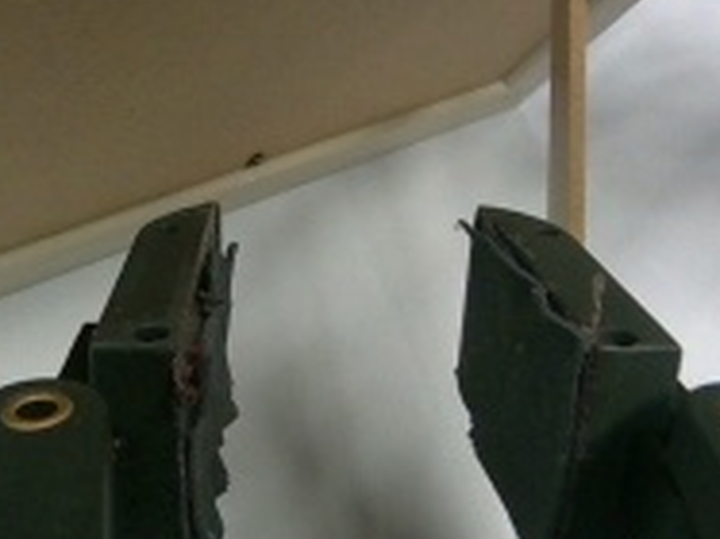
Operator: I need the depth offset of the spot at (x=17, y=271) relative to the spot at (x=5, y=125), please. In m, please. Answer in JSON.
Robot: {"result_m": 0.064}
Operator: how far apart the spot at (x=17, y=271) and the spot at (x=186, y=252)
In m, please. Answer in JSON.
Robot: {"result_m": 0.133}
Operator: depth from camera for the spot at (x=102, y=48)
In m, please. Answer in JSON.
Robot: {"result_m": 0.138}
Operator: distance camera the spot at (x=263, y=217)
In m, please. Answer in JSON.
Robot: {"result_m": 0.258}
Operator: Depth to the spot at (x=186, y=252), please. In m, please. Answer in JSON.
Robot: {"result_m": 0.094}
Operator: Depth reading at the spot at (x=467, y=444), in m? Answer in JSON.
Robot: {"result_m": 0.223}
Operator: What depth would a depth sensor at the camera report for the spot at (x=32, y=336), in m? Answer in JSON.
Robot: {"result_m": 0.214}
